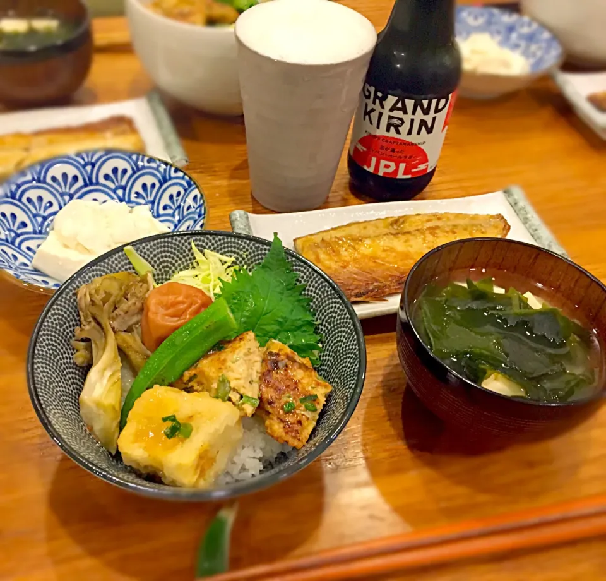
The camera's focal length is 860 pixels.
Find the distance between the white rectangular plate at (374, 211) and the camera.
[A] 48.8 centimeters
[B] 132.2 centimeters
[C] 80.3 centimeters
[A]
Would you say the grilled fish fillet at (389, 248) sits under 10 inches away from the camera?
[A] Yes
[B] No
[B]
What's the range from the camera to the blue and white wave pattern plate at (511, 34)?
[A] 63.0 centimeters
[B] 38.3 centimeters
[A]
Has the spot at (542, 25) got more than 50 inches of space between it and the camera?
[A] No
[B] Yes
[A]
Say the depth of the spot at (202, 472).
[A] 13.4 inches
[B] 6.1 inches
[A]
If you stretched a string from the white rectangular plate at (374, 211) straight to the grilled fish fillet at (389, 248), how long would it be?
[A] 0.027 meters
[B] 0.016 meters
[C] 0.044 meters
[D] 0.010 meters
[C]
